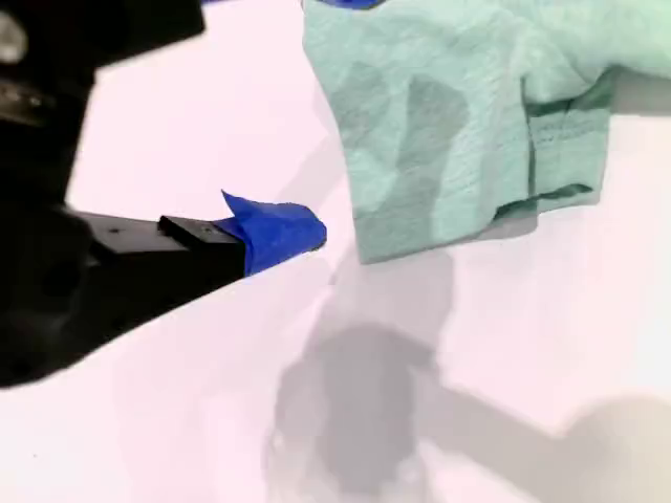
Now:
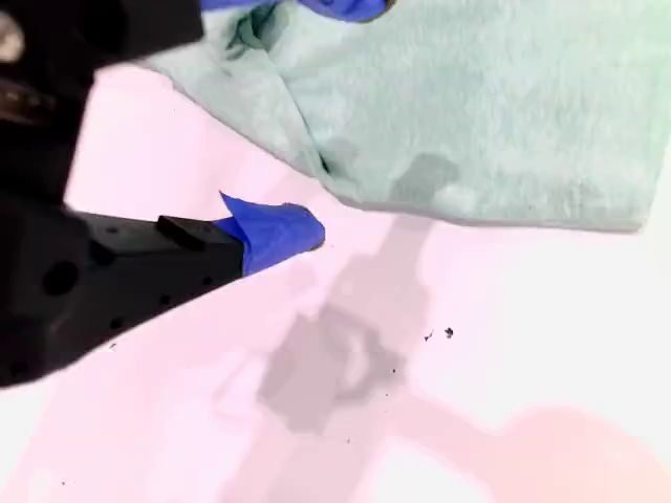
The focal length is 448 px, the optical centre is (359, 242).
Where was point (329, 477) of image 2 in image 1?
out of view
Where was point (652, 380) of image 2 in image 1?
out of view
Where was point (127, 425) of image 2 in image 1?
out of view
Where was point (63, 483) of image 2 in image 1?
out of view
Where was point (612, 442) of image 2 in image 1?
out of view
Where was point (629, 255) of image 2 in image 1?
out of view
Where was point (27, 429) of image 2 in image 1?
out of view
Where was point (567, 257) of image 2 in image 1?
out of view
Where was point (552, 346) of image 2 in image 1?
out of view
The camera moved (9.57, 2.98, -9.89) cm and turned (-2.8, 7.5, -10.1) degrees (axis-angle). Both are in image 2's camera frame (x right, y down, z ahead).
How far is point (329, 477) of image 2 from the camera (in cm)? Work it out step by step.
Match in image 1: out of view, so can't triangulate
Depth ≈ 15.1 cm
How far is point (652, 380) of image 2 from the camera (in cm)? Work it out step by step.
Match in image 1: out of view, so can't triangulate
Depth ≈ 11.0 cm
